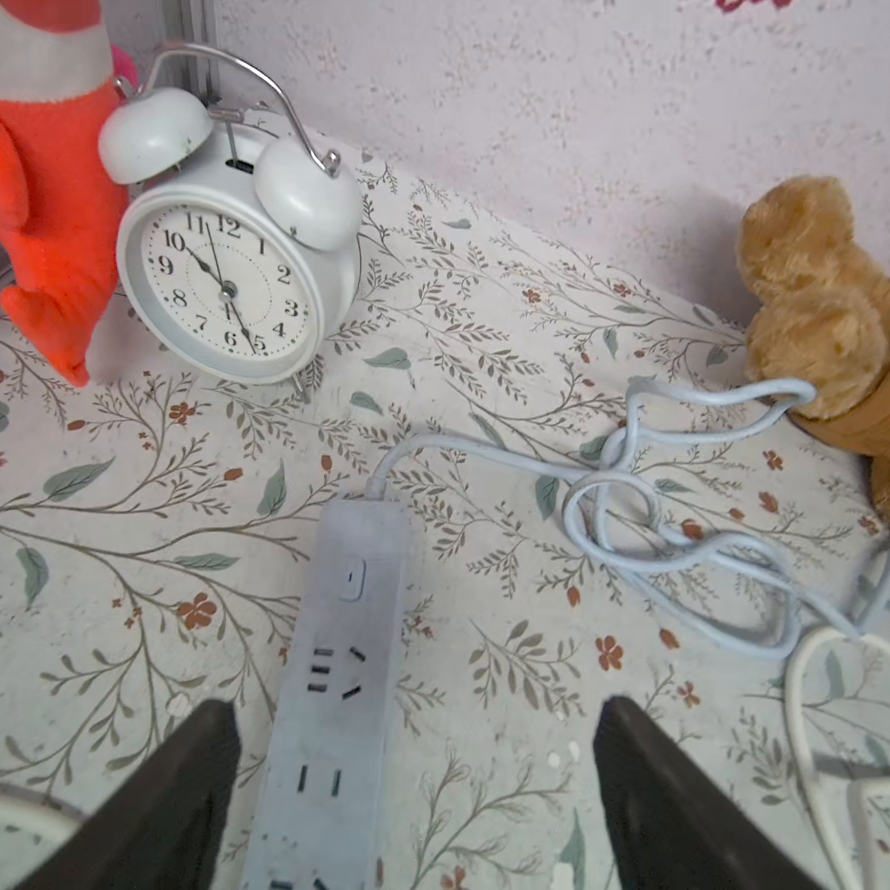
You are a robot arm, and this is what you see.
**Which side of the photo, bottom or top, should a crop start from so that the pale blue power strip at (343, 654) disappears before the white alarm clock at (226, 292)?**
Bottom

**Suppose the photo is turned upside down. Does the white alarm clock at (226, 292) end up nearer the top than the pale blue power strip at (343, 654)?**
No

